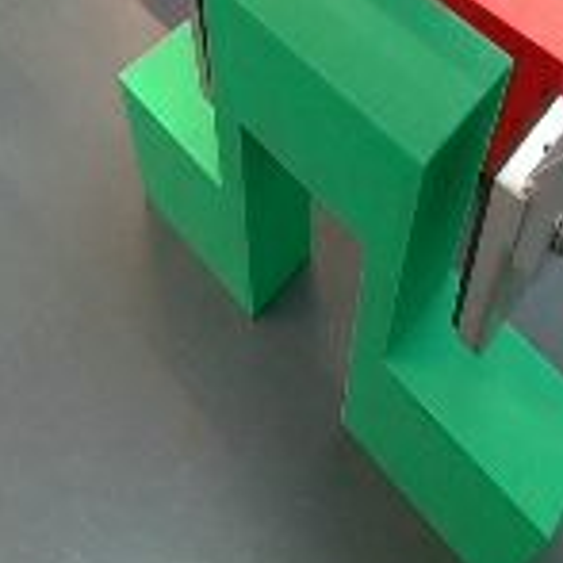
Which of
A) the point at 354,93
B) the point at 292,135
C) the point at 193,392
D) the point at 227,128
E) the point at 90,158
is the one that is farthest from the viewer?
the point at 90,158

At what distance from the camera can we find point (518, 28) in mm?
189

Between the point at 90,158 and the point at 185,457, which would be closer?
the point at 185,457

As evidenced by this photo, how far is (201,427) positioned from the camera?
192mm

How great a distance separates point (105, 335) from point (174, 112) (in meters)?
0.062

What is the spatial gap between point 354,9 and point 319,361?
3.94 inches

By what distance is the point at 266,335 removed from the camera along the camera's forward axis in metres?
0.206

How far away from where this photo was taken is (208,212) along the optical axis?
0.629ft

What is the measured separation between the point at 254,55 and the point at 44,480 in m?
0.120

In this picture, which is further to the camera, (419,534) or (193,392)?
(193,392)

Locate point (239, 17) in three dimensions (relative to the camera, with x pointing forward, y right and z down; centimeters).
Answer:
(12.7, -0.9, -4.2)

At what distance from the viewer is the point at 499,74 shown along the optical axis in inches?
4.55

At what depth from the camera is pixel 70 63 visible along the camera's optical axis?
10.37 inches

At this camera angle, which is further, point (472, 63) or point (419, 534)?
point (419, 534)

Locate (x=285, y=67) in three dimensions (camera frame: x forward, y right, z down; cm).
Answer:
(12.4, 0.1, -3.3)

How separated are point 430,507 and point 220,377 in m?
0.074

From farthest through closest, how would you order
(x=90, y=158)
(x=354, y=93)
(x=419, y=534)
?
(x=90, y=158) > (x=419, y=534) > (x=354, y=93)

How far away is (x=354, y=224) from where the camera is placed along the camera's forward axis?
0.132 m

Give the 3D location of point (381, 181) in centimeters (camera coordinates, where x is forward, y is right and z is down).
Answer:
(11.8, 2.0, -1.5)

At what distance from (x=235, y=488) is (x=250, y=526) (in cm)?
1.0

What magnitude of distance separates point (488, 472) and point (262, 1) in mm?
95

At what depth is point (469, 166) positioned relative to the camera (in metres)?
0.127

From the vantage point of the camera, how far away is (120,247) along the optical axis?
0.222 m
